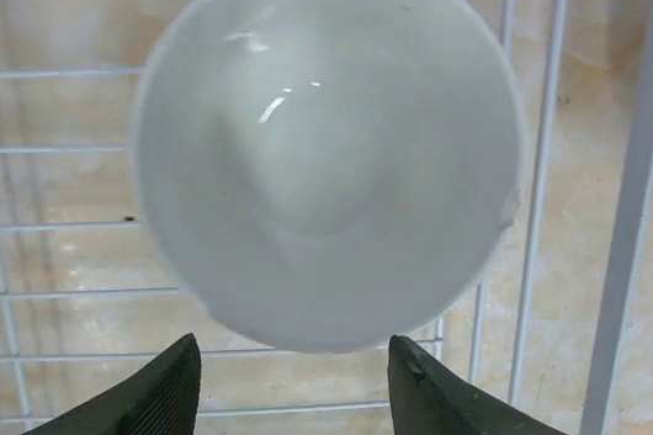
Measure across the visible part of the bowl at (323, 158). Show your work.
Physical size ≈ 11.5 cm
Opposite edges: (133, 169), (525, 169)
Size in the image = 525 - 133 = 392 px
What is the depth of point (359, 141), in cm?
22.3
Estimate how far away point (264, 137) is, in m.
0.224
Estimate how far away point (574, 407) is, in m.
0.288
